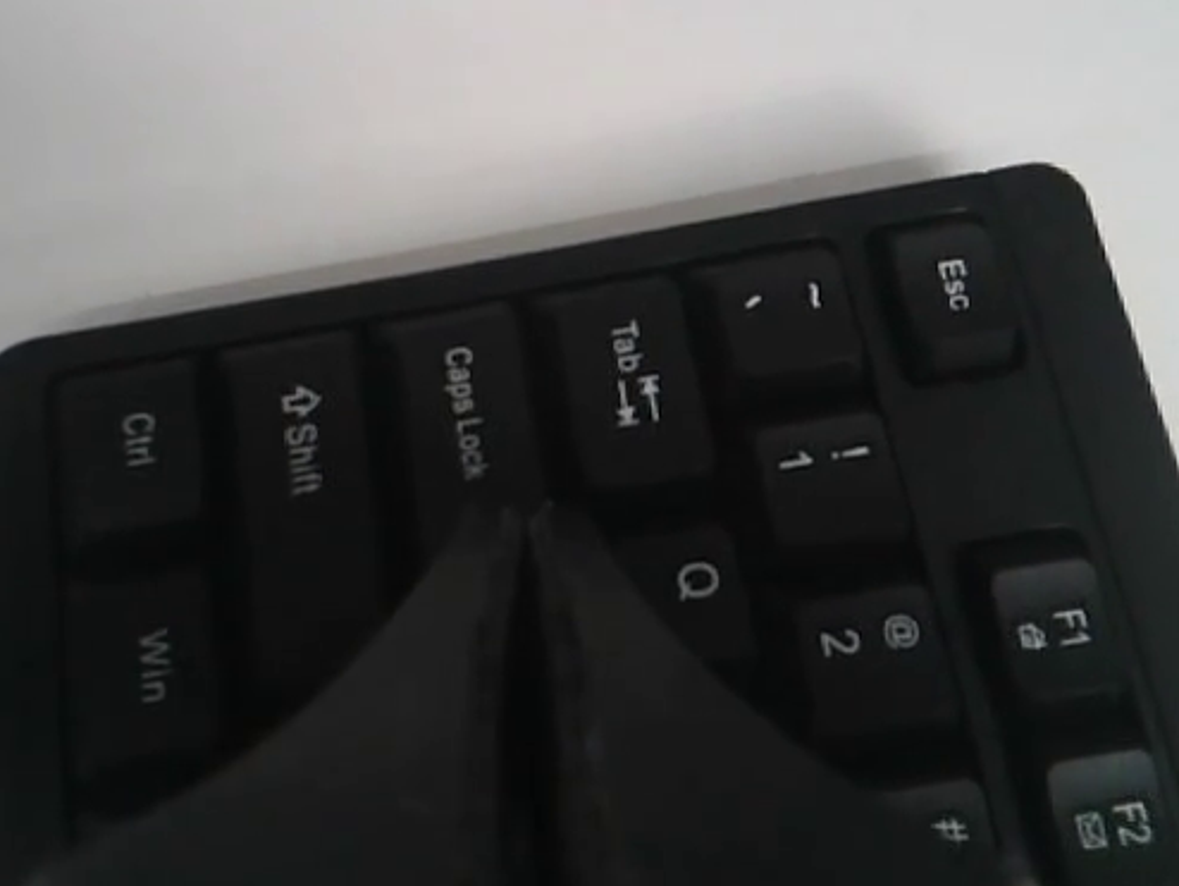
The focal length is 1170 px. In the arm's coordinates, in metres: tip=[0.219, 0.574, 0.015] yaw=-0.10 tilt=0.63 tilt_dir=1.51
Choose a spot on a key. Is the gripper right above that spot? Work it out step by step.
Key: pixel (640, 433)
Where the gripper would land: (523, 654)
Error right in the picture ≈ 0.013 m
Error up in the picture ≈ 0.024 m
Picture right, in the arm's axes = (cos(yaw), sin(yaw)) = (cos(-0.10), sin(-0.10)) = (0.995, -0.100)
Picture up, in the arm's axes = (-sin(yaw), cos(yaw)) = (0.100, 0.995)
Move = error right × picture right + error up × picture up = 0.013 × (0.995, -0.100) + 0.024 × (0.100, 0.995) = (0.015, 0.023) m
New position = tip + move = (0.219, 0.574) + (0.015, 0.023) = (0.234, 0.597) m
Distance to move = √(0.015² + 0.023²) = 0.027 m
Lined up (within 0.02 m)? 0.027 ≥ 0.02, so no
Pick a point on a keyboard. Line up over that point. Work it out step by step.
Keyboard: pixel (853, 431)
Where the gripper would land: (523, 654)
Error right in the picture ≈ 0.036 m
Error up in the picture ≈ 0.025 m
Picture right, in the arm's axes = (cos(yaw), sin(yaw)) = (cos(-0.10), sin(-0.10)) = (0.995, -0.100)
Picture up, in the arm's axes = (-sin(yaw), cos(yaw)) = (0.100, 0.995)
Move = error right × picture right + error up × picture up = 0.036 × (0.995, -0.100) + 0.025 × (0.100, 0.995) = (0.038, 0.021) m
New position = tip + move = (0.219, 0.574) + (0.038, 0.021) = (0.257, 0.595) m
Distance to move = √(0.038² + 0.021²) = 0.043 m
Lined up before the move (within 0.02 m)? 0.043 ≥ 0.02, so no
